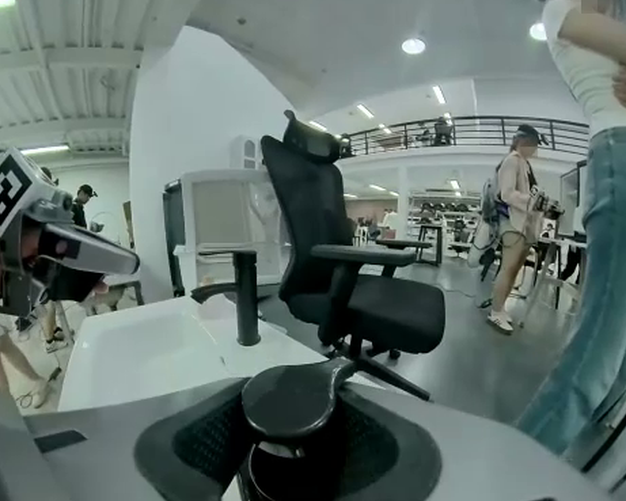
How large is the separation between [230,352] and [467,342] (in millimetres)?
1606

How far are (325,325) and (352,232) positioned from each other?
0.596 m

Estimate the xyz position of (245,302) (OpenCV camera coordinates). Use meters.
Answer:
(-0.121, 0.091, 0.348)

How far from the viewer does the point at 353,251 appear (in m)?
0.453

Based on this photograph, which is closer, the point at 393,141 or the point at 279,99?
the point at 279,99

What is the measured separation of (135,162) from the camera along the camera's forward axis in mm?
1282

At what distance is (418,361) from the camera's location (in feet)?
3.437

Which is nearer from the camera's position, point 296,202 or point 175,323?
point 175,323

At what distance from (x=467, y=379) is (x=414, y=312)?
32.72 inches

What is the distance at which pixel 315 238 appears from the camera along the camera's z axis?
765 millimetres

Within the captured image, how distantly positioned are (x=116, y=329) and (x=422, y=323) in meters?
0.779

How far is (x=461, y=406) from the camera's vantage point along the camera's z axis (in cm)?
69.3

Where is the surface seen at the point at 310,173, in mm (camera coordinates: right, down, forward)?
(-8, -323, 854)

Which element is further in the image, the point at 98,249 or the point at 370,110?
the point at 370,110

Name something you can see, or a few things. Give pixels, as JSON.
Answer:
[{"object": "dark bottle", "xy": [281, 479]}]

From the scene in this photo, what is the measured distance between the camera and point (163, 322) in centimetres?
44.4

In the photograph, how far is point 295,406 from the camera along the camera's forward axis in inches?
2.86

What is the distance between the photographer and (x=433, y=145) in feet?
15.815
